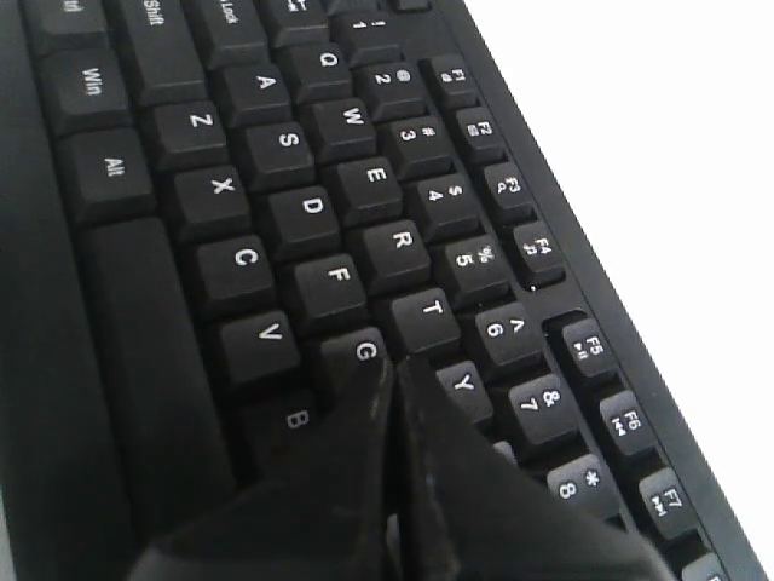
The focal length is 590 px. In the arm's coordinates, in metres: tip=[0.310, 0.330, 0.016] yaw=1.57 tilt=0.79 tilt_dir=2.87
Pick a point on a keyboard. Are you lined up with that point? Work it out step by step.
Keyboard: at (261, 196)
Where the gripper would land, going straight down: (384, 438)
Gap right in the image ≈ -0.031 m
Gap up in the image ≈ 0.055 m
Image right, in the arm's axes = (cos(yaw), sin(yaw)) = (cos(1.57), sin(1.57)) = (0.001, 1.000)
Image up, in the arm's axes = (-sin(yaw), cos(yaw)) = (-1.000, 0.001)
Move = gap right * image right + gap up * image up = -0.031 * (0.001, 1.000) + 0.055 * (-1.000, 0.001) = (-0.055, -0.031) m
Goal = tip + move = (0.310, 0.330) + (-0.055, -0.031) = (0.255, 0.299) m
Length of the move = sqrt((-0.055)^2 + (-0.031)^2) = 0.063 m
Lined up (within 0.02 m)? 0.063 >= 0.02, so no
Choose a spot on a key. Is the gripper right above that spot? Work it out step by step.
Key: at (109, 187)
Where the gripper would land, going straight down: (384, 438)
Gap right in the image ≈ -0.063 m
Gap up in the image ≈ 0.051 m
Image right, in the arm's axes = (cos(yaw), sin(yaw)) = (cos(1.57), sin(1.57)) = (0.001, 1.000)
Image up, in the arm's axes = (-sin(yaw), cos(yaw)) = (-1.000, 0.001)
Move = gap right * image right + gap up * image up = -0.063 * (0.001, 1.000) + 0.051 * (-1.000, 0.001) = (-0.051, -0.063) m
Goal = tip + move = (0.310, 0.330) + (-0.051, -0.063) = (0.259, 0.267) m
Length of the move = sqrt((-0.051)^2 + (-0.063)^2) = 0.081 m
Lined up (within 0.02 m)? 0.081 >= 0.02, so no
